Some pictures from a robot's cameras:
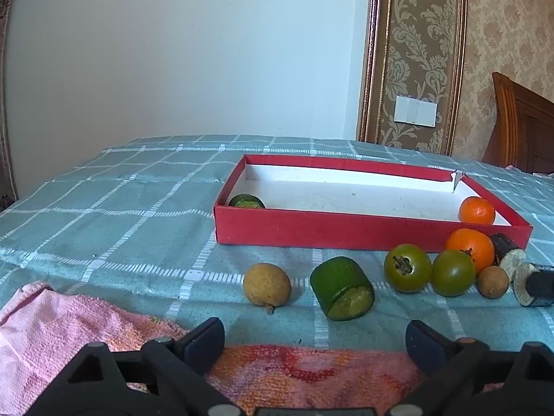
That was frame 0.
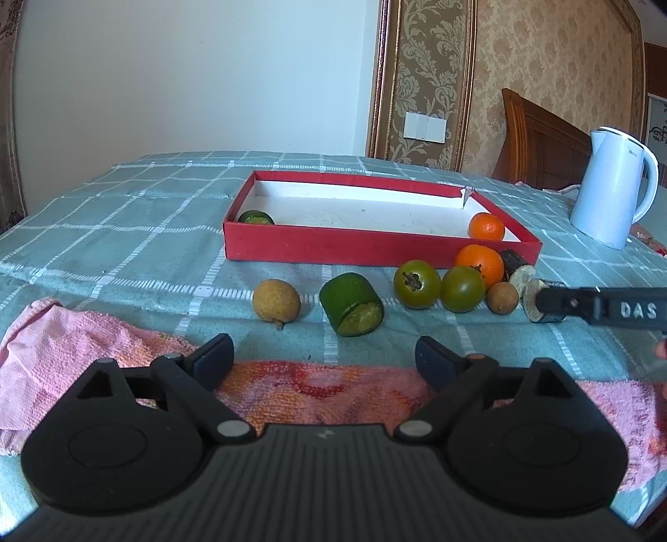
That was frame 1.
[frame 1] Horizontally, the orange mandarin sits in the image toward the right.
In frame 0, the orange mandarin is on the right.
